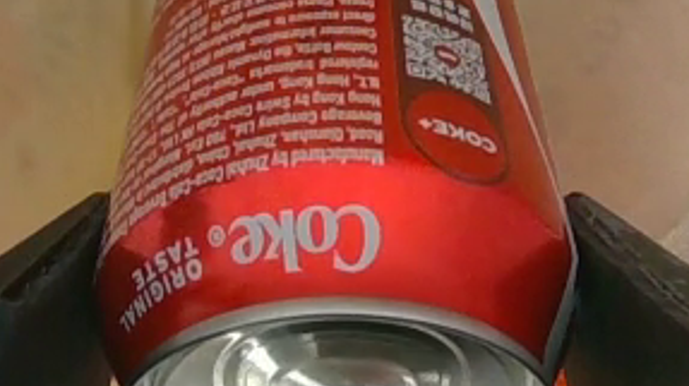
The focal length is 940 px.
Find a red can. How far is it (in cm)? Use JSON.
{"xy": [332, 279], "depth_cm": 10.1}
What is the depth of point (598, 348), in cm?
12.6
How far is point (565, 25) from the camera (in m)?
0.205
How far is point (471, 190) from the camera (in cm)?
10.9
